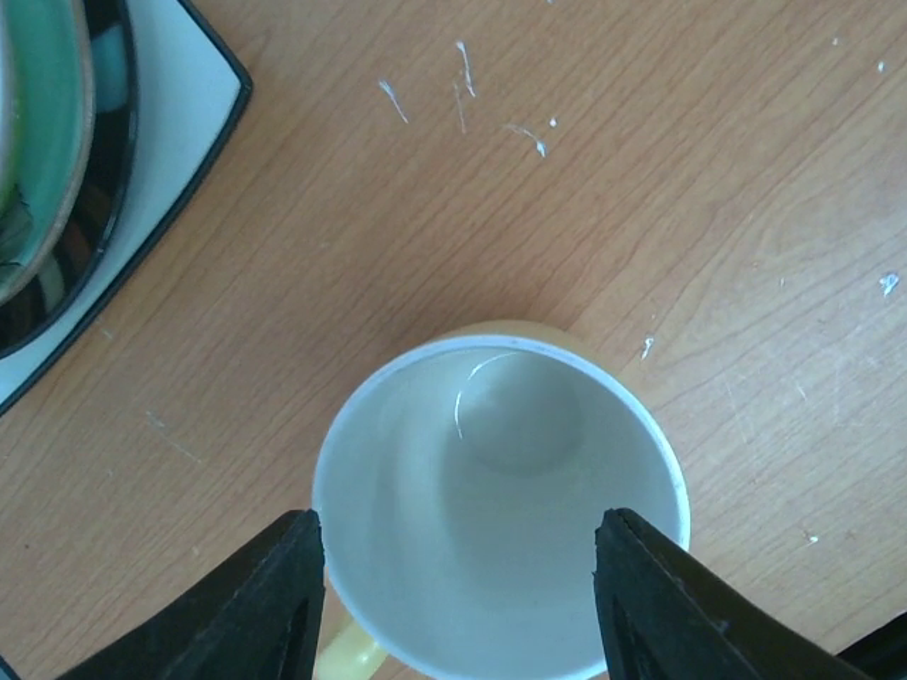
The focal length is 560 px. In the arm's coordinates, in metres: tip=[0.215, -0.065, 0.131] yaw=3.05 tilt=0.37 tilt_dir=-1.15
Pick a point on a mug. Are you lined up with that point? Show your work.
Mug: at (474, 463)
Spot straight below the gripper: (516, 400)
Gap right in the picture ~ -0.015 m
Gap up in the picture ~ -0.023 m
Picture right, in the arm's axes = (cos(yaw), sin(yaw)) = (cos(3.05), sin(3.05)) = (-0.996, 0.091)
Picture up, in the arm's axes = (-sin(yaw), cos(yaw)) = (-0.091, -0.996)
Move = gap right * picture right + gap up * picture up = -0.015 * (-0.996, 0.091) + (-0.023) * (-0.091, -0.996) = (0.017, 0.022) m
New position = tip + move = (0.215, -0.065) + (0.017, 0.022) = (0.232, -0.043) m
Length of the move = sqrt(0.017**2 + 0.022**2) = 0.028 m
Lined up (within 0.02 m)? 0.028 >= 0.02, so no
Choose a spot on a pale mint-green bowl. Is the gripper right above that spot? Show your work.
Pale mint-green bowl: at (48, 31)
Spot straight below the gripper: (516, 400)
Gap right in the picture ~ -0.154 m
Gap up in the picture ~ 0.129 m
Picture right, in the arm's axes = (cos(yaw), sin(yaw)) = (cos(3.05), sin(3.05)) = (-0.996, 0.091)
Picture up, in the arm's axes = (-sin(yaw), cos(yaw)) = (-0.091, -0.996)
Move = gap right * picture right + gap up * picture up = -0.154 * (-0.996, 0.091) + 0.129 * (-0.091, -0.996) = (0.142, -0.142) m
New position = tip + move = (0.215, -0.065) + (0.142, -0.142) = (0.357, -0.207) m
Length of the move = sqrt(0.142**2 + (-0.142)**2) = 0.201 m
Lined up (within 0.02 m)? 0.201 >= 0.02, so no
